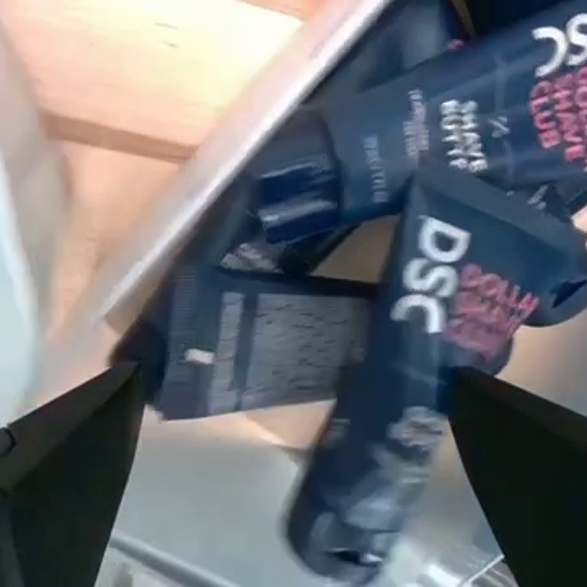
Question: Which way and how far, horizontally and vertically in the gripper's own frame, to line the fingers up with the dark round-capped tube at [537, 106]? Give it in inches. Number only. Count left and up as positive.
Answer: [-2.0, 2.1]

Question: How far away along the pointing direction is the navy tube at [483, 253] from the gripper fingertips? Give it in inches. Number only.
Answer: 0.5

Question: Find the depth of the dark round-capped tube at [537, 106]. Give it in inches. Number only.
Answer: 4.5

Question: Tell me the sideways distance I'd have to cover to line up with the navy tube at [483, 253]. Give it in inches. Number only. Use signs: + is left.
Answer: -1.6

